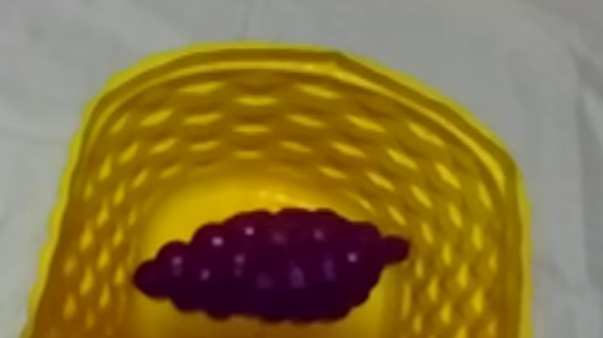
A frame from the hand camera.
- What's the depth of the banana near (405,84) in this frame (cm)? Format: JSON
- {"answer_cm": null}
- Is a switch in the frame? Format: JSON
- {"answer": false}
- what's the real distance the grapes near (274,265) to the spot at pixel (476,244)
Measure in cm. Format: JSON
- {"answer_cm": 9.0}
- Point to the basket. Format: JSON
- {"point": [103, 242]}
